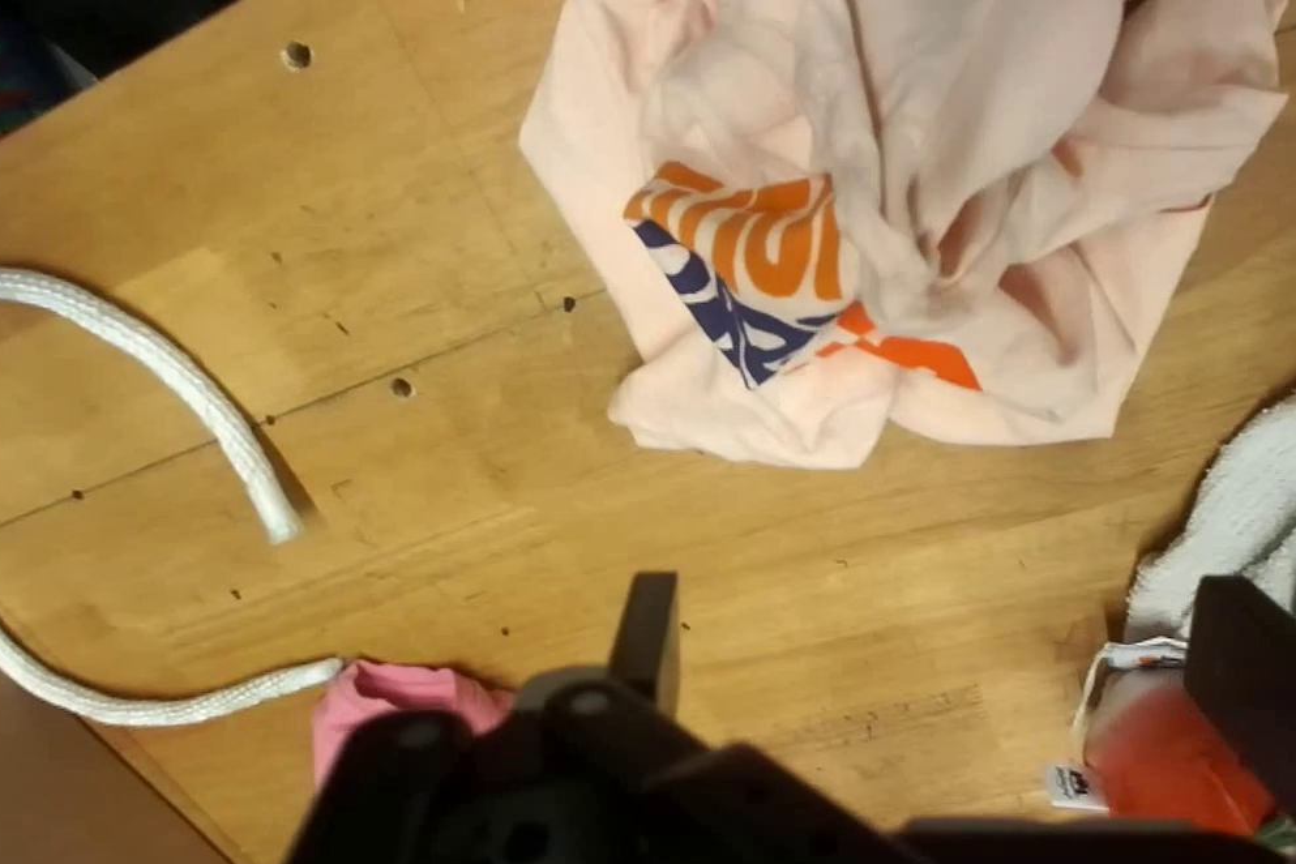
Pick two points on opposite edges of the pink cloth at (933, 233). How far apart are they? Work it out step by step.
Actual span ≈ 21.3 cm
Edges: (574, 233), (1198, 233)
Span in pixels = 1198 - 574 = 624 px
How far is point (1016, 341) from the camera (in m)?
0.293
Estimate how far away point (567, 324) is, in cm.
38.4
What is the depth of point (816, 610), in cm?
43.7
